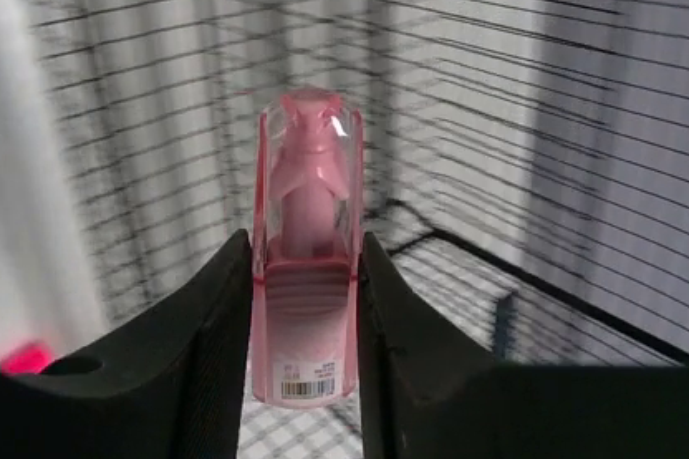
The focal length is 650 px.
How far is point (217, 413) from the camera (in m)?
0.094
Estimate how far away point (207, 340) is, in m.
0.087
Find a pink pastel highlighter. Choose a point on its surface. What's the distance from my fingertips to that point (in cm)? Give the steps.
Where the fingertips would meet: pixel (305, 243), depth: about 14.9 cm
Pink pastel highlighter: pixel (308, 169), depth: about 12.8 cm
Ahead = object depth - fingertip depth = 12.8 - 14.9 = -2.1 cm
Right of the fingertips: about 0.1 cm
Down from the fingertips: about -1.7 cm
Total distance = sqrt(ahead^2 + right^2 + down^2) = sqrt((-2.1)^2 + 0.1^2 + (-1.7)^2) = 2.7 cm
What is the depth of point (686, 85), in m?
0.467
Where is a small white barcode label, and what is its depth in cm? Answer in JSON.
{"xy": [320, 388], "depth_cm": 14.5}
